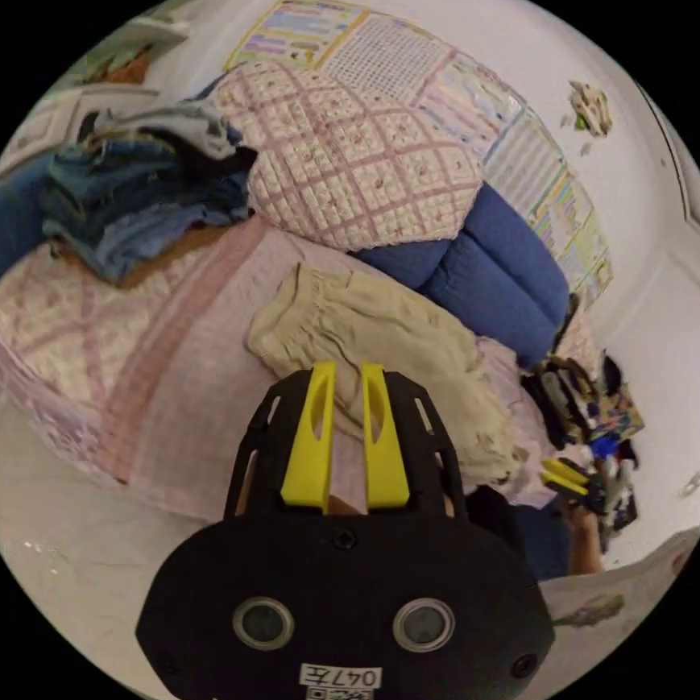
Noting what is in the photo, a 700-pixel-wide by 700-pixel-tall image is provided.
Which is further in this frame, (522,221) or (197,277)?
(522,221)

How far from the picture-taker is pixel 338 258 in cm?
107.8

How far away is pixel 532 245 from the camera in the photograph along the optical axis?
1.276 m

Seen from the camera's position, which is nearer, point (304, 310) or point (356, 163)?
point (304, 310)

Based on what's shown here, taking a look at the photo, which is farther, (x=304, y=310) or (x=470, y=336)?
(x=470, y=336)

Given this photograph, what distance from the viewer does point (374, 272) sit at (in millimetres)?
1172

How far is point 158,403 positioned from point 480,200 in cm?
175.4

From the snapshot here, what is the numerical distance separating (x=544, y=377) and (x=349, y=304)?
5.193 feet

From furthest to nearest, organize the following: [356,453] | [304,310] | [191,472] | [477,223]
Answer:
[477,223], [304,310], [356,453], [191,472]

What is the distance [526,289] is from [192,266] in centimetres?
206.2

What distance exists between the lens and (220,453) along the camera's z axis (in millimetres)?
336

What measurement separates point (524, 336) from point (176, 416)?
2.193 meters

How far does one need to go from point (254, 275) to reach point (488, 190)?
1501mm

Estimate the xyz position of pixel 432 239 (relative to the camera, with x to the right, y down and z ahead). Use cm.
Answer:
(45.6, -61.5, 113.3)

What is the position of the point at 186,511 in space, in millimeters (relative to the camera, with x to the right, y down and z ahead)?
(-275, 264, 256)

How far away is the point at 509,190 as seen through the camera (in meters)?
1.445

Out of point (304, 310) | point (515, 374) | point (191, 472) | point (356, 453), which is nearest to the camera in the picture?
point (191, 472)

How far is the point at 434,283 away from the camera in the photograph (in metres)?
1.350

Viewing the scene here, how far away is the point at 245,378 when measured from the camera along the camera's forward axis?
1.494ft

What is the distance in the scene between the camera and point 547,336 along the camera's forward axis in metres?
1.677

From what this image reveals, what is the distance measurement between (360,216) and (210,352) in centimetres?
92.3

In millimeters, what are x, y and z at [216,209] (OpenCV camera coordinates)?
(-505, -546, 687)

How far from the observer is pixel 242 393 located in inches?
16.94
